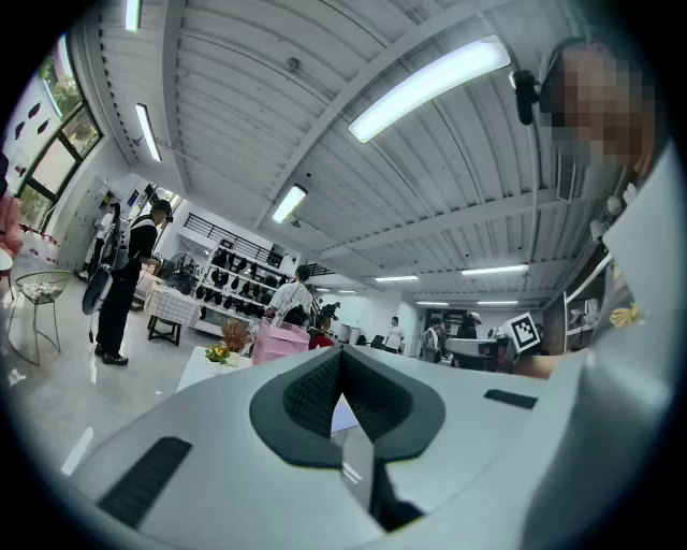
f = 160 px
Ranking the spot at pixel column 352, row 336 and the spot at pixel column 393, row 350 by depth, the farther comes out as the spot at pixel column 352, row 336.
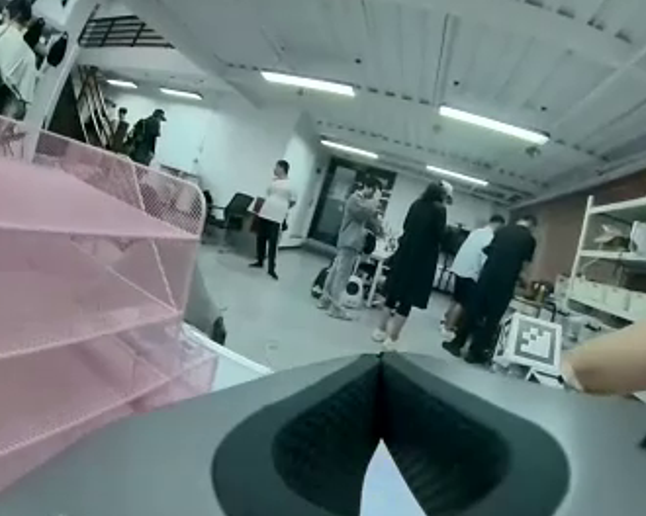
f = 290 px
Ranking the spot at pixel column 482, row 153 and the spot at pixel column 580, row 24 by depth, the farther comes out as the spot at pixel column 482, row 153.
